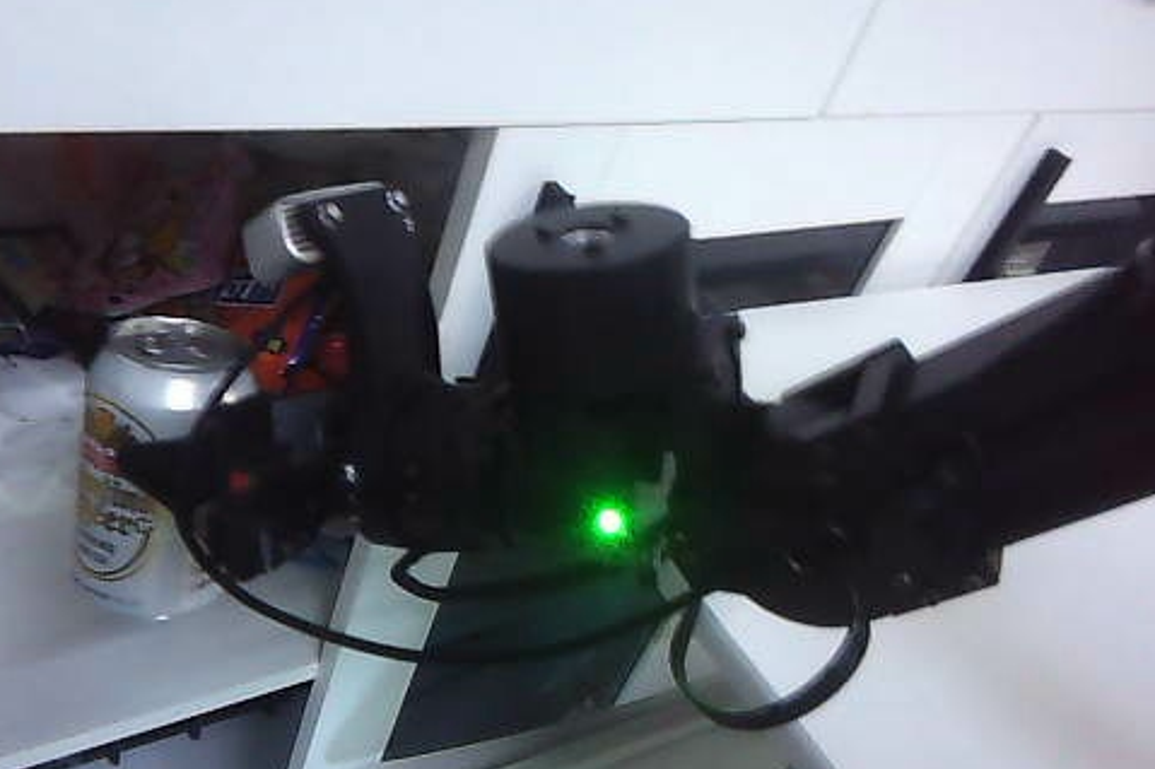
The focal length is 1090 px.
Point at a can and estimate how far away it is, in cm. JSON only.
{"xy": [160, 367], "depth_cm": 42.6}
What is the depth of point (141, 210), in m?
0.940
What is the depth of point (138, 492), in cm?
43.7
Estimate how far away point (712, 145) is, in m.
0.556
